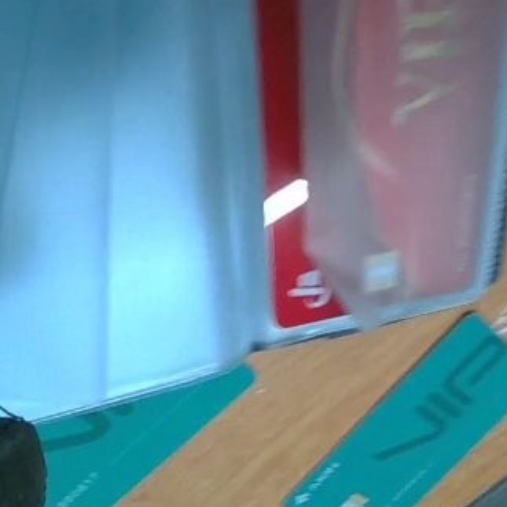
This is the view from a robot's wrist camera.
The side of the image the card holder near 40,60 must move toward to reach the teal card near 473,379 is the right.
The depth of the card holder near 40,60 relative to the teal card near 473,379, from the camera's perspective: closer.
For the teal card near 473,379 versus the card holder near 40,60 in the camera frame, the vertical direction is down.
